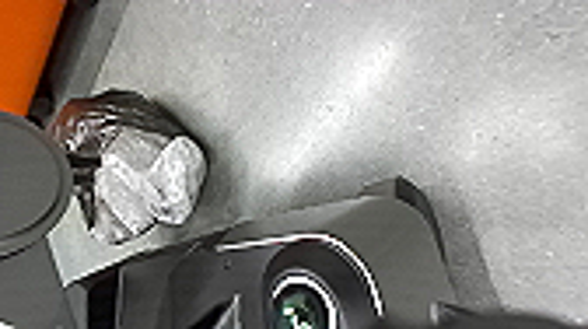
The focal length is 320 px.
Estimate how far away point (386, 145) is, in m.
0.48
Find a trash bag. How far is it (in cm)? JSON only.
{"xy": [134, 155], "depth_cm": 58.5}
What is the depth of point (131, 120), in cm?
61.2
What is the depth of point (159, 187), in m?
0.59
